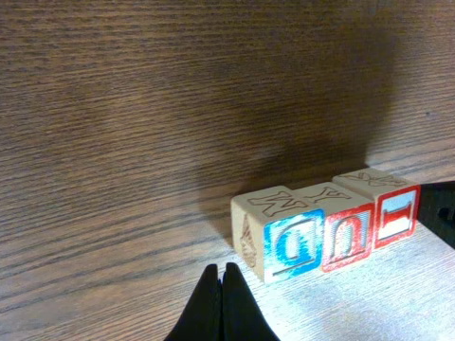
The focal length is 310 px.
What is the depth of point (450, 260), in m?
0.246
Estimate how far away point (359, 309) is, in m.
0.213
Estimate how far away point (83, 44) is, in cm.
10.6
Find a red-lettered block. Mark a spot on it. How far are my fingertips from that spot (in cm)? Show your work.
Where the fingertips would meet: pixel (221, 280), depth ≈ 9.5 cm
Red-lettered block: pixel (387, 188), depth ≈ 14.8 cm
Ahead = object depth - fingertip depth = 14.8 - 9.5 = 5.3 cm
Right of the fingertips ≈ 7.9 cm
Down from the fingertips ≈ -2.5 cm
Distance = √(ahead² + right² + down²) = √(5.3² + 7.9² + (-2.5)²) = 9.8 cm
